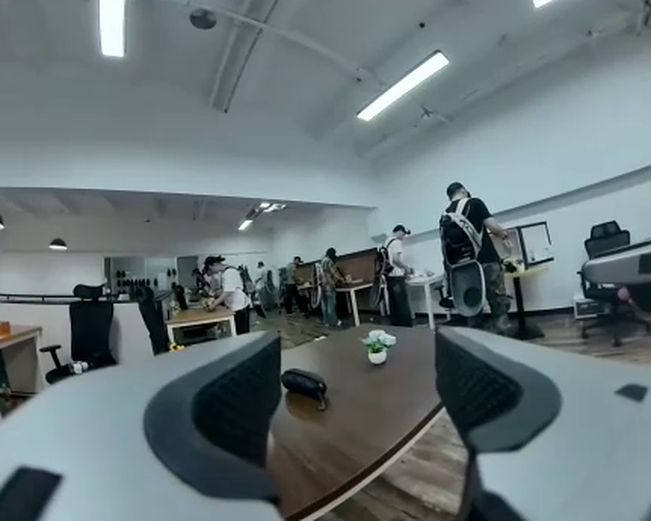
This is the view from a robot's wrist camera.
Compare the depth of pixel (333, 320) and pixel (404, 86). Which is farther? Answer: pixel (333, 320)
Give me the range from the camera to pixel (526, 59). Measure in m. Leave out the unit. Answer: 1.39
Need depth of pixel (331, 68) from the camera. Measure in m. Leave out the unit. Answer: 2.17
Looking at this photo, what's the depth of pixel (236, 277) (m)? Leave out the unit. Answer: 3.22
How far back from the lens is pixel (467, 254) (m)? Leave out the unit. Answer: 1.75
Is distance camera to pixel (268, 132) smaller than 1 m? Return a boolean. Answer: False
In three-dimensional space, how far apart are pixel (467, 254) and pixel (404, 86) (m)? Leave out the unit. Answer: 1.79
